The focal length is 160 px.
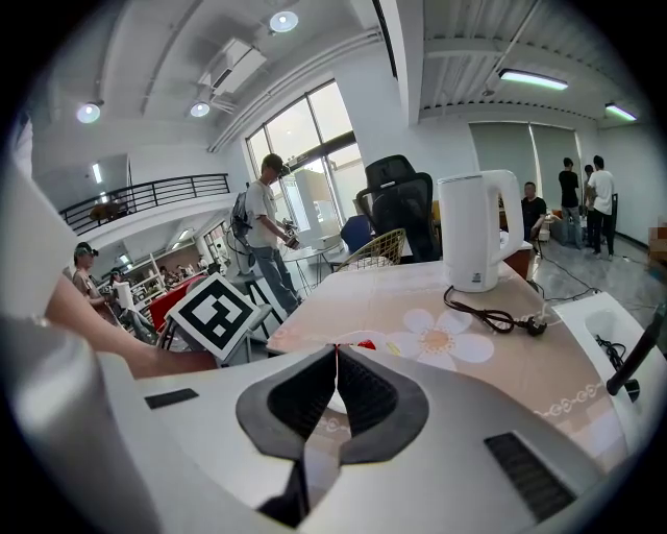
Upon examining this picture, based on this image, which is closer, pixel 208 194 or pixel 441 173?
pixel 441 173

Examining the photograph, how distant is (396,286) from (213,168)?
6731 millimetres

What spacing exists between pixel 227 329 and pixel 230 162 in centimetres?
673.0

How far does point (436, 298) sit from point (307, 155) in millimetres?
4839

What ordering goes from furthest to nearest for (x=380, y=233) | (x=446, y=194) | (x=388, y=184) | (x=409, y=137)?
(x=409, y=137) → (x=380, y=233) → (x=388, y=184) → (x=446, y=194)

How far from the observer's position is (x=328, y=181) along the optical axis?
3.94 metres

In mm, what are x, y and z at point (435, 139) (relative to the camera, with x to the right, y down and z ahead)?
(2072, -2665, 2399)

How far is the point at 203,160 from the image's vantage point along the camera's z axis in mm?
3769

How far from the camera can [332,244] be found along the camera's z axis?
125.8 centimetres

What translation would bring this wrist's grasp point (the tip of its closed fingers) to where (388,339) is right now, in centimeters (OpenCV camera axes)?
(10.7, 8.4, 16.9)

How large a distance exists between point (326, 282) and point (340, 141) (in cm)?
432.2

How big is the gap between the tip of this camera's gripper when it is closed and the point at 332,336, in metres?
0.24

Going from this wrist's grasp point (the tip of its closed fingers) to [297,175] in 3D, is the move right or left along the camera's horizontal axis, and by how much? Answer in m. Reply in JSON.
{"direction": "left", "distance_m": 0.749}

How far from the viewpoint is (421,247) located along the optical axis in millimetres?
1024

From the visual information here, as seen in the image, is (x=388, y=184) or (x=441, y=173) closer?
(x=388, y=184)

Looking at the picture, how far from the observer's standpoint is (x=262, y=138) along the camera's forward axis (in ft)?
13.22

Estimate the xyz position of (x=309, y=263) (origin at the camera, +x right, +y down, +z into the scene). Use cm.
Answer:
(-59.0, -9.0, 348.3)

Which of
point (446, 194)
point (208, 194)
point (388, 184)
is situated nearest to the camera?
point (446, 194)

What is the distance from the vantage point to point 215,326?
0.12 meters

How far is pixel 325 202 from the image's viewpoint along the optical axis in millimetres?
3421

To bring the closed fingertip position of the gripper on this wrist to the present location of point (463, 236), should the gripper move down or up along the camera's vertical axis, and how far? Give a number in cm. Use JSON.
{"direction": "up", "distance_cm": 12.0}

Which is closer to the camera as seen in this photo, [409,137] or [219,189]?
[409,137]

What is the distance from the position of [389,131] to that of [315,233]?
9.127ft

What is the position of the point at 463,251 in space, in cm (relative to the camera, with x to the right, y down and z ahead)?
(28.3, -3.4, 29.2)

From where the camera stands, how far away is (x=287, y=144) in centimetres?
388.9

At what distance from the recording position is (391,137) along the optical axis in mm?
2724

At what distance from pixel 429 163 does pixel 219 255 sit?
22.804 feet
